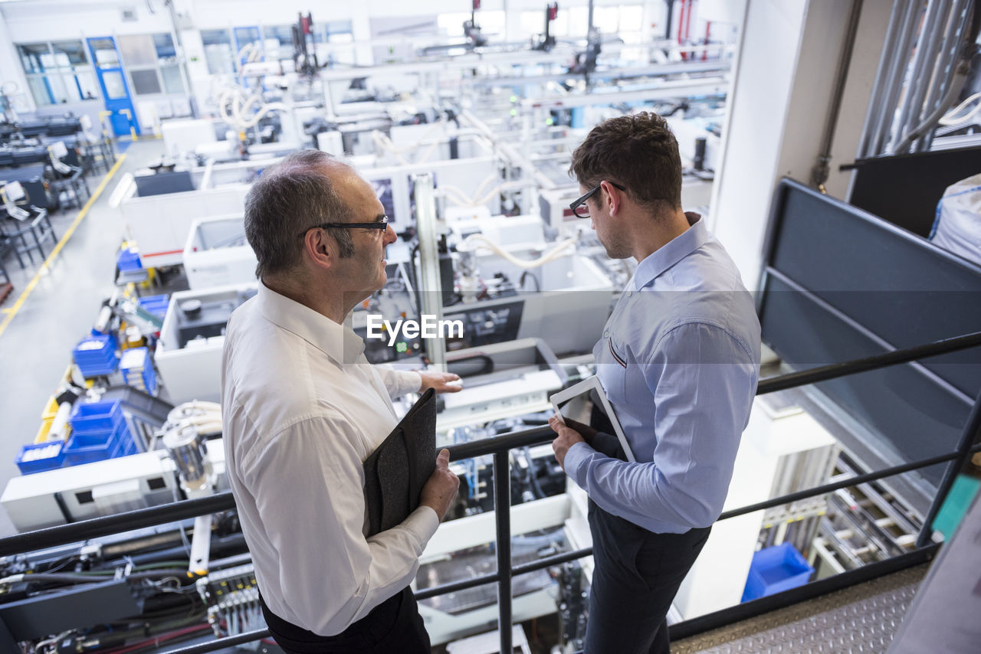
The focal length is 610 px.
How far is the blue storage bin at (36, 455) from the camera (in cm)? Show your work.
Edge pixels: (15, 461), (63, 453)
Real size ≈ 32.6 cm
Size in the image = sqrt((63 - 15)^2 + (461 - 453)^2) = 49 px
Distance = focal length * real size / size in the image = 610 * 32.6 / 49 = 405.8 cm
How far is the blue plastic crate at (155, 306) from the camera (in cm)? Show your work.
Edge pixels: (137, 300), (169, 300)
Real size ≈ 34.7 cm
Size in the image = 169 - 137 = 32 px
Distance = focal length * real size / size in the image = 610 * 34.7 / 32 = 661.5 cm
